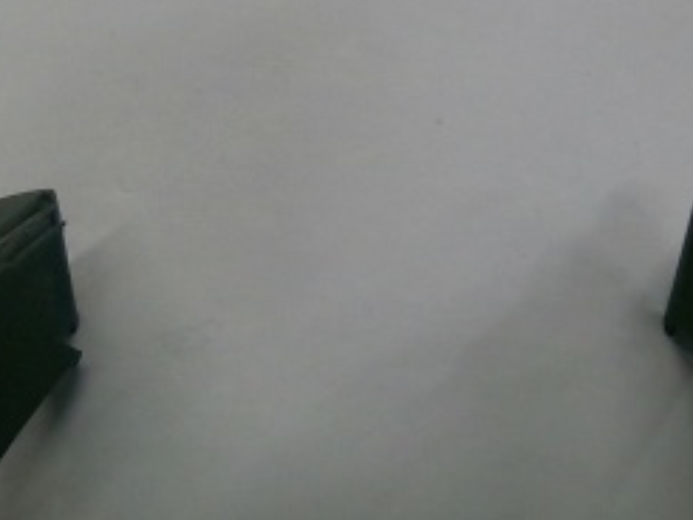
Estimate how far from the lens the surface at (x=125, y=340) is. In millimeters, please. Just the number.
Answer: 96
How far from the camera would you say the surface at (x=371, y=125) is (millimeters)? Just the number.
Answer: 110
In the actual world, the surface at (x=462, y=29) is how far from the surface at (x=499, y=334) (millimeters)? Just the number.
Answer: 60
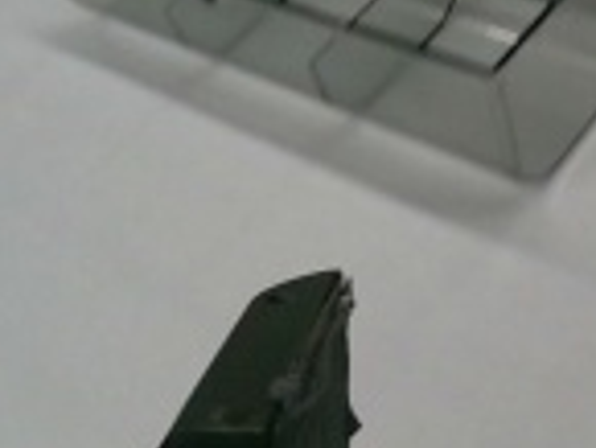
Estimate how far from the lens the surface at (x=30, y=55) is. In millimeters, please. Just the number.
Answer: 331
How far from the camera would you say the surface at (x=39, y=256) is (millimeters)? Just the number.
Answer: 264
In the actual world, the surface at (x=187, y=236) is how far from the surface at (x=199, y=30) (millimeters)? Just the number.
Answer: 65
